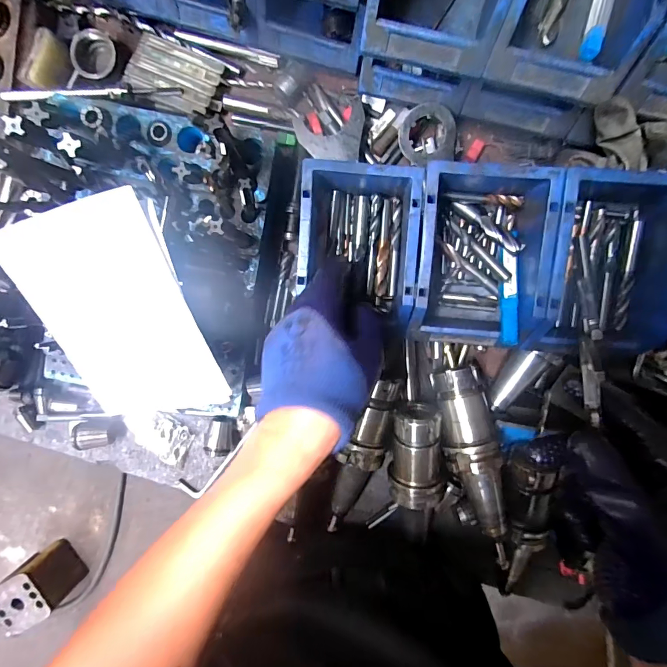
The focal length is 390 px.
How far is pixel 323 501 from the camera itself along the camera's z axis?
45.8 centimetres

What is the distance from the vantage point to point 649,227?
0.341 m

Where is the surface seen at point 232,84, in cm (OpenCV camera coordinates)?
(-11.0, -27.1, 42.9)

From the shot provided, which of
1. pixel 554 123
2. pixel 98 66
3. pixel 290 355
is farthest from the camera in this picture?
pixel 98 66

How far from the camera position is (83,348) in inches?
15.45

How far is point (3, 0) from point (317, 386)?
48.1 cm

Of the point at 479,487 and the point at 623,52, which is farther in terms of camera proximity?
the point at 479,487

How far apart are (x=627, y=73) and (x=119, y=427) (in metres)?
0.603

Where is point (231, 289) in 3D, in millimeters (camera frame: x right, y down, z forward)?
(-105, -45, 404)

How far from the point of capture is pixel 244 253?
39.8 cm

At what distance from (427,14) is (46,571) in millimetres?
1686

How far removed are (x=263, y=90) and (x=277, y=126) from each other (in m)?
0.045

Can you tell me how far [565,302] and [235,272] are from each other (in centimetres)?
32.2

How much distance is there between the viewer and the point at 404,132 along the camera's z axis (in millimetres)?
399

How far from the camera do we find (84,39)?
1.341 ft

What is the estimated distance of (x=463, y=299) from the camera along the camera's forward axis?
38.7 centimetres

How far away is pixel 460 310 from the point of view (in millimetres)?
393

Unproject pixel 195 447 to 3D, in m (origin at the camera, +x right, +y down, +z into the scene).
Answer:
(-0.167, 0.137, 0.473)

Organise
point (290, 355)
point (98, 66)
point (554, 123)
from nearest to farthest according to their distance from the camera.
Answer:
point (290, 355), point (554, 123), point (98, 66)

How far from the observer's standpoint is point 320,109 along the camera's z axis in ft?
1.386

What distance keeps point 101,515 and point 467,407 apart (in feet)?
4.507

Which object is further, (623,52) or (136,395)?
(136,395)

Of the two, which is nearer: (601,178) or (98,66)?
(601,178)
